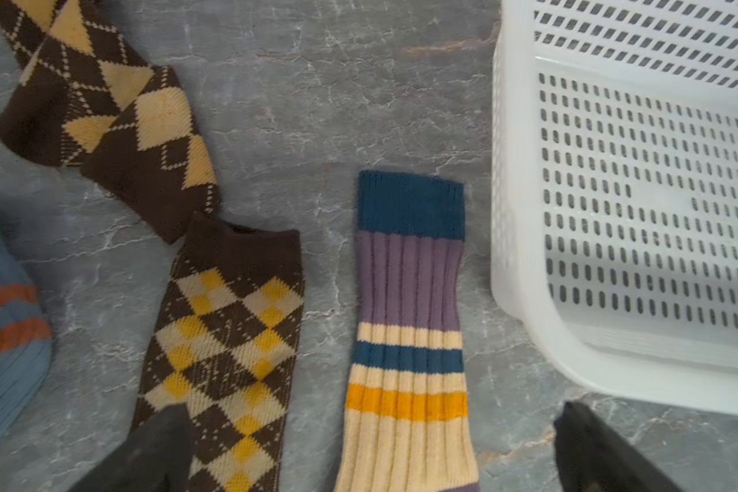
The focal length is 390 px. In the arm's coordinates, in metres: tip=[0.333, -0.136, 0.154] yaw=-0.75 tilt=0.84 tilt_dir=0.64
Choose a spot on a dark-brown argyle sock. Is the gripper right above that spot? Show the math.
Dark-brown argyle sock: at (225, 375)
Spot straight below the gripper: (317, 390)
Error right in the image ≈ -0.051 m
Error up in the image ≈ 0.009 m
Image right, in the arm's axes = (cos(yaw), sin(yaw)) = (cos(-0.75), sin(-0.75)) = (0.732, -0.682)
Image up, in the arm's axes = (-sin(yaw), cos(yaw)) = (0.682, 0.732)
Move = error right × image right + error up × image up = -0.051 × (0.732, -0.682) + 0.009 × (0.682, 0.732) = (-0.031, 0.041) m
New position = tip + move = (0.333, -0.136) + (-0.031, 0.041) = (0.302, -0.095) m
Distance to move = √((-0.031)² + 0.041²) = 0.051 m
Lined up (within 0.02 m)? 0.051 ≥ 0.02, so no
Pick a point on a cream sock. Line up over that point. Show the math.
Cream sock: at (404, 407)
Spot straight below the gripper: (317, 390)
Error right in the image ≈ 0.049 m
Error up in the image ≈ -0.009 m
Image right, in the arm's axes = (cos(yaw), sin(yaw)) = (cos(-0.75), sin(-0.75)) = (0.732, -0.682)
Image up, in the arm's axes = (-sin(yaw), cos(yaw)) = (0.682, 0.732)
Move = error right × image right + error up × image up = 0.049 × (0.732, -0.682) + (-0.009) × (0.682, 0.732) = (0.030, -0.040) m
New position = tip + move = (0.333, -0.136) + (0.030, -0.040) = (0.363, -0.176) m
Distance to move = √(0.030² + (-0.040)²) = 0.050 m
Lined up before moving (within 0.02 m)? 0.050 ≥ 0.02, so no
